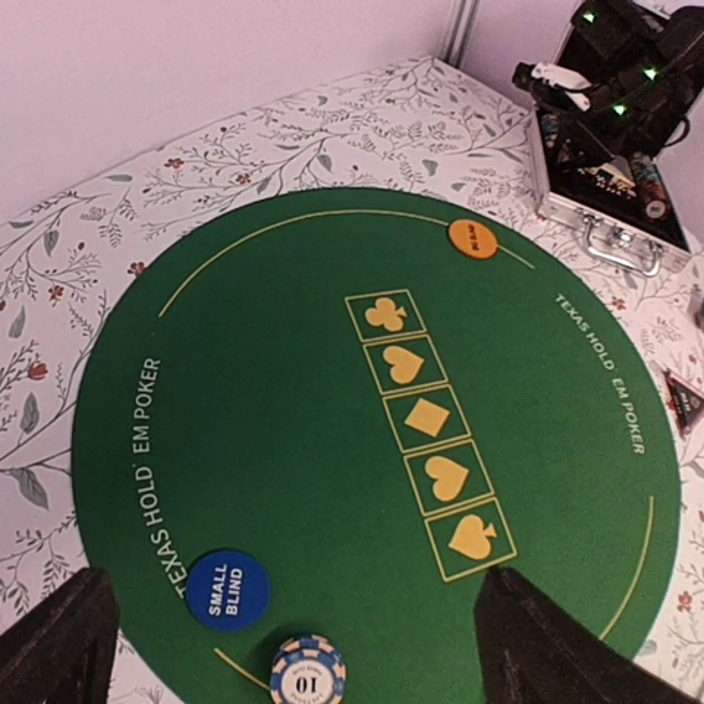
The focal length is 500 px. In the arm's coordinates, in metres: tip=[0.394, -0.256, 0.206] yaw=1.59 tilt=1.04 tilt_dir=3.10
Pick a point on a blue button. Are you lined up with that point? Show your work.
Blue button: pixel (229, 585)
Spot straight below the gripper: (262, 627)
Offset right in the picture ≈ -0.020 m
Offset up in the picture ≈ 0.024 m
Picture right, in the arm's axes = (cos(yaw), sin(yaw)) = (cos(1.59), sin(1.59)) = (-0.019, 1.000)
Picture up, in the arm's axes = (-sin(yaw), cos(yaw)) = (-1.000, -0.019)
Move = offset right * picture right + offset up * picture up = -0.020 * (-0.019, 1.000) + 0.024 * (-1.000, -0.019) = (-0.024, -0.020) m
New position = tip + move = (0.394, -0.256) + (-0.024, -0.020) = (0.370, -0.276) m
Length of the move = sqrt((-0.024)^2 + (-0.020)^2) = 0.031 m
Lined up (within 0.02 m)? 0.031 >= 0.02, so no
